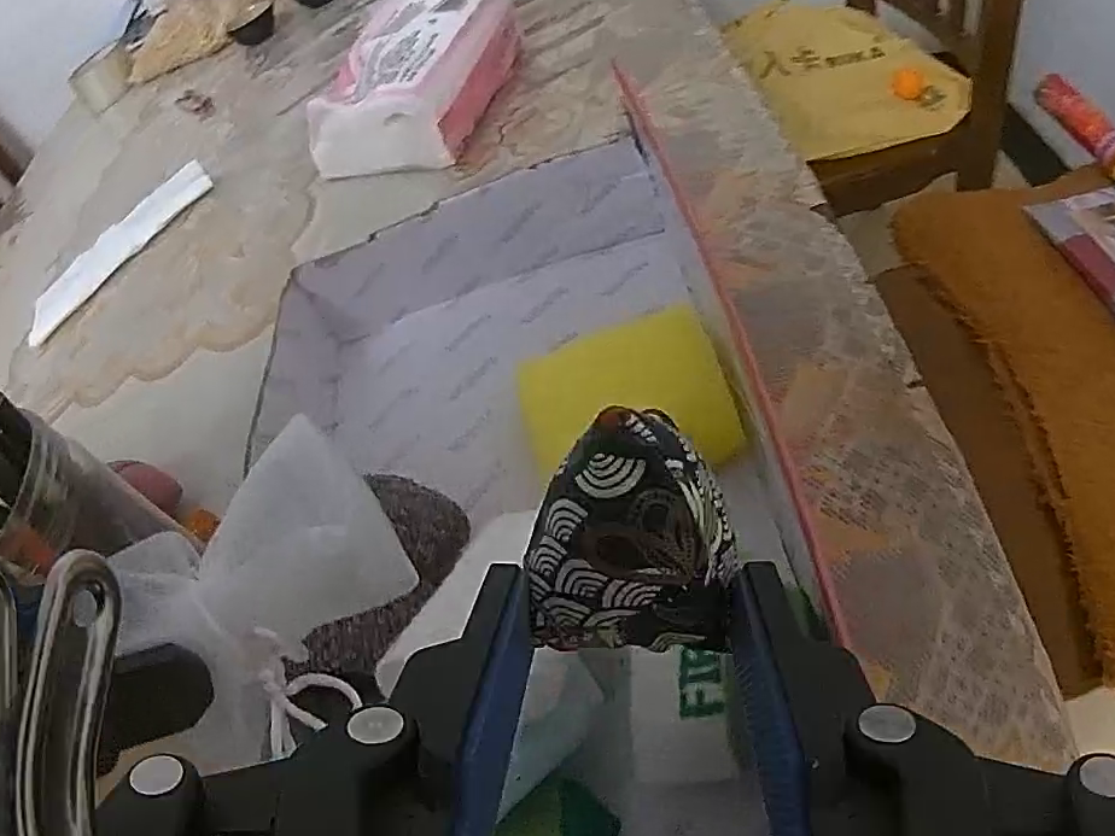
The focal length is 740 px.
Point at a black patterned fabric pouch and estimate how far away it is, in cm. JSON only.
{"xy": [632, 550], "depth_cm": 10.9}
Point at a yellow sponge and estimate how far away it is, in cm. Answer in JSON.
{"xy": [659, 360], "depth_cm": 24.7}
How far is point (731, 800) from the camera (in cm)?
18.2
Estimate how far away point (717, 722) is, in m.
0.17
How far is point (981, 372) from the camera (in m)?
0.59
